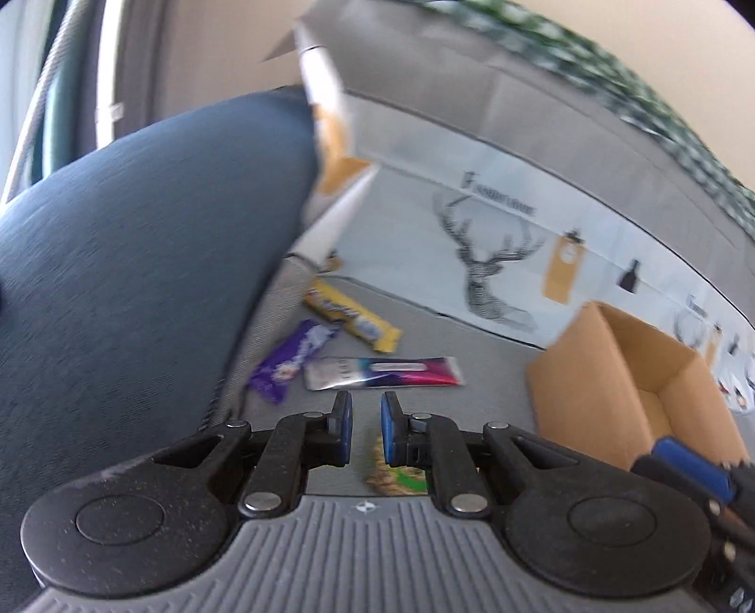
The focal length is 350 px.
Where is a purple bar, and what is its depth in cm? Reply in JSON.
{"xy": [295, 359], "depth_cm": 28.7}
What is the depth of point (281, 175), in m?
0.292
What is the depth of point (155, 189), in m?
0.171
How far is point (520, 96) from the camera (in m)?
0.430
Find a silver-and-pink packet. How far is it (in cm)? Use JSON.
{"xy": [382, 373], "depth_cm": 32.6}
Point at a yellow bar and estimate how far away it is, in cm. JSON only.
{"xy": [352, 315], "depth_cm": 35.2}
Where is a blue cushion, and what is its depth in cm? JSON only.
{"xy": [142, 264], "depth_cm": 14.3}
